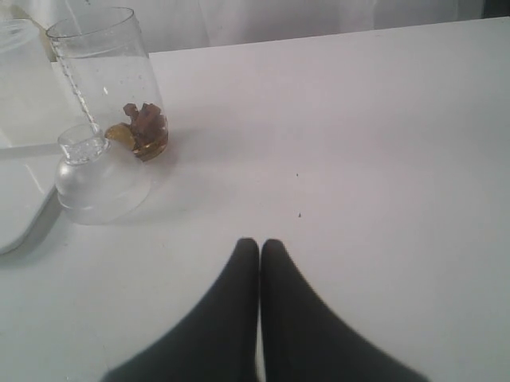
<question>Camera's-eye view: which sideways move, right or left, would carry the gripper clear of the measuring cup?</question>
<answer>right</answer>
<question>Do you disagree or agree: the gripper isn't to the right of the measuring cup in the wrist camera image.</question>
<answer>disagree</answer>
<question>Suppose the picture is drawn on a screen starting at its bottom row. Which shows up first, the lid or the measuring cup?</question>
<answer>the lid</answer>
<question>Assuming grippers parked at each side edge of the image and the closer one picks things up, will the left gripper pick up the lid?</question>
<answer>yes</answer>
